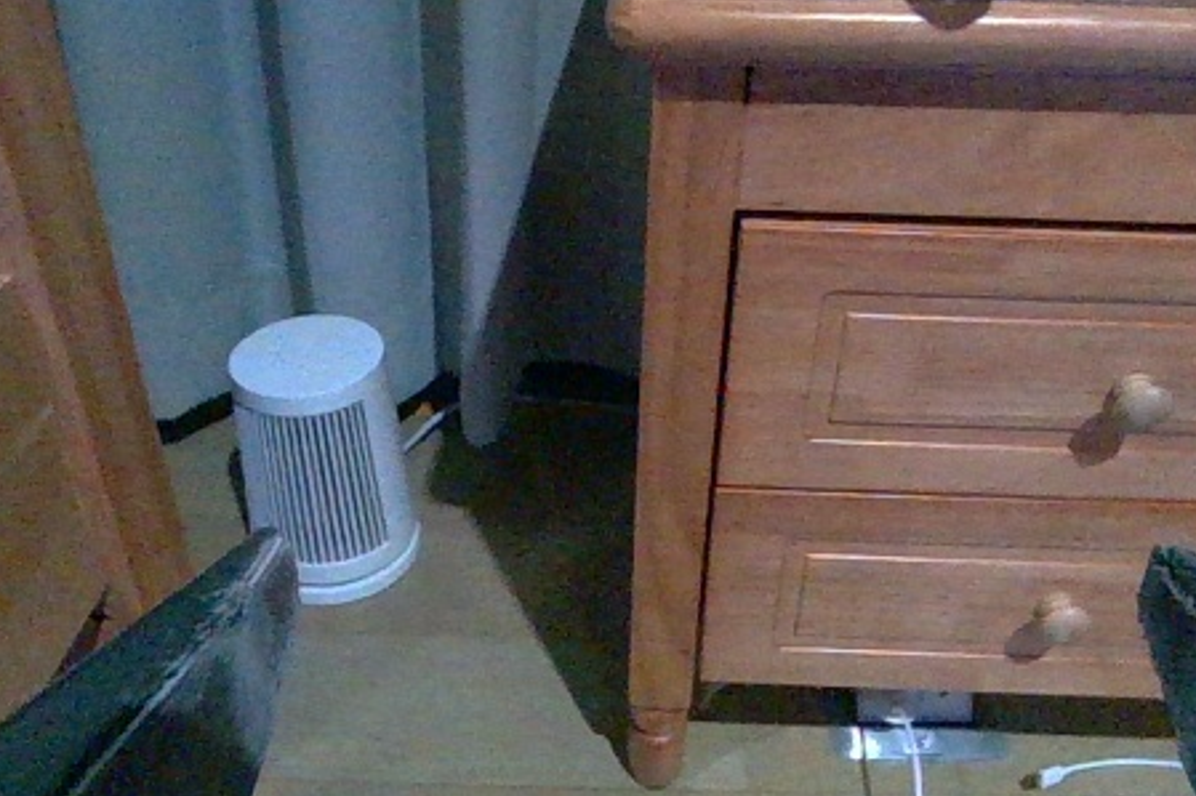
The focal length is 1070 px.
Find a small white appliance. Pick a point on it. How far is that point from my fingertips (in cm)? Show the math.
Where the fingertips would meet: at (713, 573), depth ≈ 10.2 cm
Small white appliance: at (312, 403), depth ≈ 73.3 cm
Ahead = object depth - fingertip depth = 73.3 - 10.2 = 63.1 cm
Right of the fingertips ≈ -22.1 cm
Down from the fingertips ≈ 1.6 cm
Total distance = sqrt(ahead^2 + right^2 + down^2) = sqrt(63.1^2 + (-22.1)^2 + 1.6^2) = 66.9 cm
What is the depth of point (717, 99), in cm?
41.5
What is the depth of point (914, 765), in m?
0.69
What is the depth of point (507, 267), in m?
0.83
